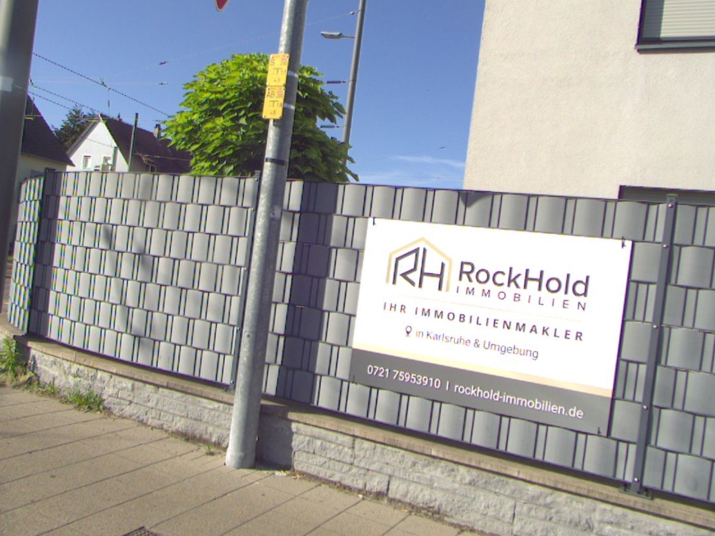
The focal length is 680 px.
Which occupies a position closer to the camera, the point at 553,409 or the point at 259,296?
the point at 553,409

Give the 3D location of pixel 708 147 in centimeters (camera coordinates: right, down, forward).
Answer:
(382, -128, 790)

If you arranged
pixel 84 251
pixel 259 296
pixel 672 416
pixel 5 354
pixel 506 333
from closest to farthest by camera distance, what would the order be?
pixel 672 416, pixel 506 333, pixel 259 296, pixel 84 251, pixel 5 354

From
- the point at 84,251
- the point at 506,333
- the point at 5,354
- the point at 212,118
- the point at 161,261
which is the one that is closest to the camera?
the point at 506,333

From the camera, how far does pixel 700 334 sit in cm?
358

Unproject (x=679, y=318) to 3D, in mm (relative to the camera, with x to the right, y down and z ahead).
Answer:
(1608, 244, 3605)

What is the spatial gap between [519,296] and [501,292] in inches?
4.5

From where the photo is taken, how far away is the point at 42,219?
5885 millimetres

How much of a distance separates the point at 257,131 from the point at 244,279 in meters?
2.37

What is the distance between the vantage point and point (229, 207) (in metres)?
4.75

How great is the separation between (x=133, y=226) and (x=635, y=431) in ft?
12.0

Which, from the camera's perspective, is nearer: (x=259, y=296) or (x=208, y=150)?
(x=259, y=296)

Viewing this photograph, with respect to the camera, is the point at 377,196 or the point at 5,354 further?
the point at 5,354

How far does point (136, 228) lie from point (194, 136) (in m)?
2.18

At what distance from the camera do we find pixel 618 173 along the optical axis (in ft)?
26.8

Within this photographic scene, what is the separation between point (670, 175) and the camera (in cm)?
802

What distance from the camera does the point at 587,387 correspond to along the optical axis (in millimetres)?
3783

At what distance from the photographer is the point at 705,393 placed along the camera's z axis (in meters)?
3.52

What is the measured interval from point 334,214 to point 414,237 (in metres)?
0.57

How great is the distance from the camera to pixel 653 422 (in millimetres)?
3594

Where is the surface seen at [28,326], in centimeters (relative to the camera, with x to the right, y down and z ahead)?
(-295, 51, 585)

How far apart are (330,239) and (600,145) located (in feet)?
16.5

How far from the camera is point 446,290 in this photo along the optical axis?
4.10 m
